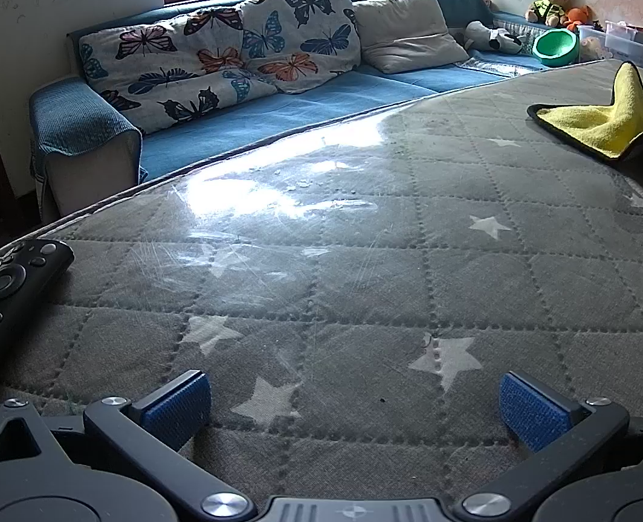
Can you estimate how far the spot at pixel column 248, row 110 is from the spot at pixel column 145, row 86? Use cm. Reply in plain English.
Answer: Approximately 34.7cm.
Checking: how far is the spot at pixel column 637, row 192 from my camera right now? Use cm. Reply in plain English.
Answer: Close to 27.2cm.
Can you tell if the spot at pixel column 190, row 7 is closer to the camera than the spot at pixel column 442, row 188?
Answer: Nope
